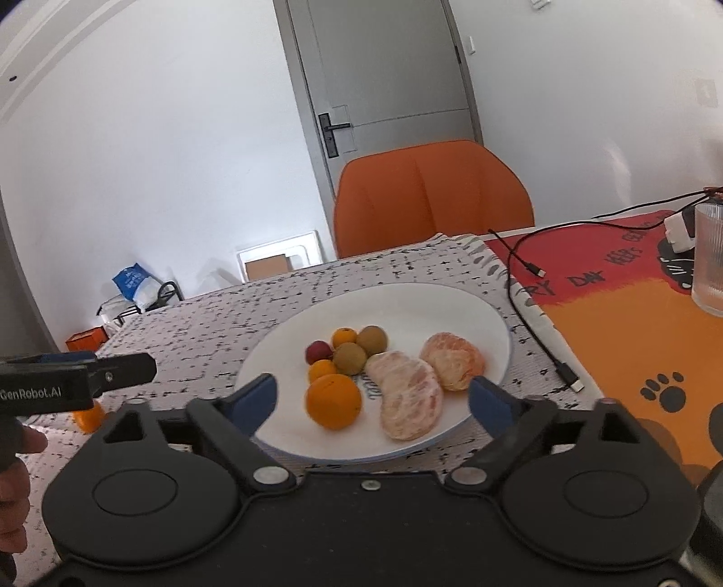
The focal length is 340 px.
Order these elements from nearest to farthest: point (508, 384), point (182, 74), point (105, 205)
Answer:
point (508, 384) < point (182, 74) < point (105, 205)

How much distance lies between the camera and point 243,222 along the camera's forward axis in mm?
1723

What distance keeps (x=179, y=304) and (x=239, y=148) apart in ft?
4.29

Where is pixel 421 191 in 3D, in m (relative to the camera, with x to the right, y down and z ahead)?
(0.124, -0.261, 0.796)

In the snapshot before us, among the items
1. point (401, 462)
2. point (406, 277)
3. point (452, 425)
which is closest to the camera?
point (452, 425)

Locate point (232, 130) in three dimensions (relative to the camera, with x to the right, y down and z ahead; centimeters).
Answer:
(-72.6, -88.0, 150.7)

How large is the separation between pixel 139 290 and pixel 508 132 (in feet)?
6.90

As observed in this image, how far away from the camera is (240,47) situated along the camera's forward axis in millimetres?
1309

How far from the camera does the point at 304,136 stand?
5.085 ft

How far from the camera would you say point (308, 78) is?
141.6 cm

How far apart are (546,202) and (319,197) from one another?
3.627ft

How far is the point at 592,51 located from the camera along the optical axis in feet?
1.80

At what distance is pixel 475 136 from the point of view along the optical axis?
5.156 ft

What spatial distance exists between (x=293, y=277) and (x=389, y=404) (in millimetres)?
361

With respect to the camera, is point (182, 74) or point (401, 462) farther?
point (182, 74)

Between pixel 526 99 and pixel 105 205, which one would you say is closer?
pixel 526 99

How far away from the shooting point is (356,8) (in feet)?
4.12

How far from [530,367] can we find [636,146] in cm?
73.6

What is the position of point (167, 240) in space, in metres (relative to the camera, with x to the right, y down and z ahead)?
(-1.215, -0.341, 1.734)

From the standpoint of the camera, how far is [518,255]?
17.06 inches

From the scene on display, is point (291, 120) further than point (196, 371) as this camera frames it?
Yes

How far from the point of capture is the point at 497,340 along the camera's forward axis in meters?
0.22

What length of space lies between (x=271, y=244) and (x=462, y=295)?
1636mm
